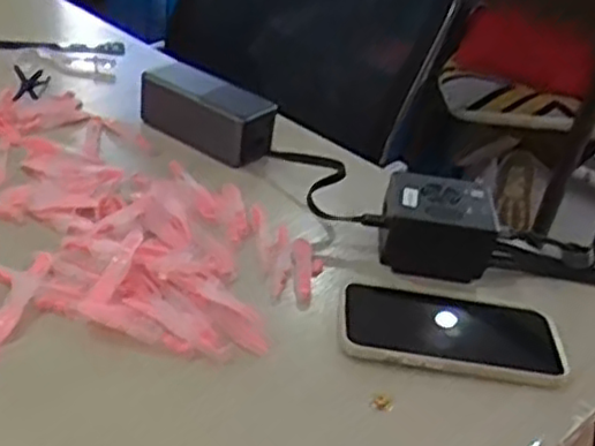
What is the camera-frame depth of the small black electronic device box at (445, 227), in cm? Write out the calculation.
Edge pixels: (382, 215), (498, 233)
Real span across the line of sight ≈ 8.9 cm
Apparent span = √((498 − 382)² + (233 − 215)²) = 117 px
Focal length ≈ 790 px
Distance = focal length × real span ÷ apparent span = 790 × 8.9 ÷ 117 = 60.1 cm
